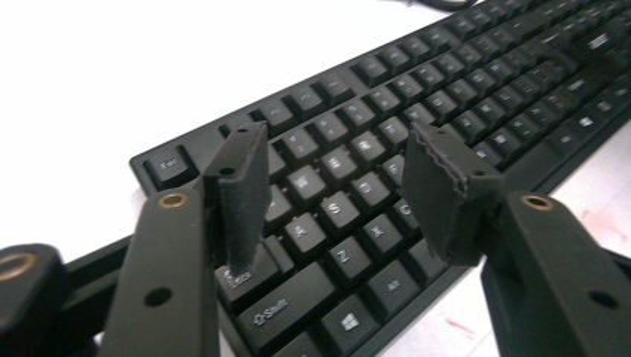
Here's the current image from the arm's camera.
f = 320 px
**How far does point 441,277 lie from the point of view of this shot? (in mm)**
140

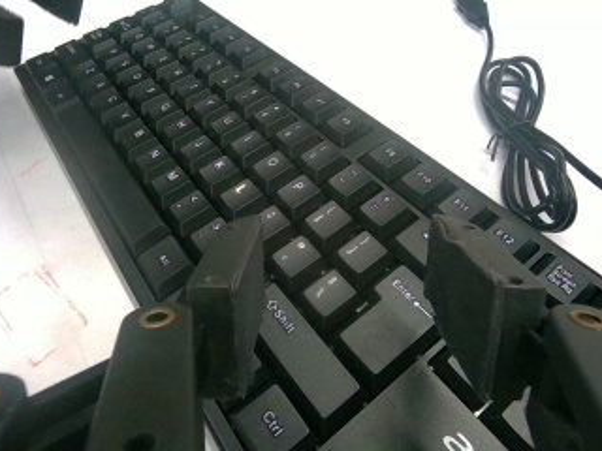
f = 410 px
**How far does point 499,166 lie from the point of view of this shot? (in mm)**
190

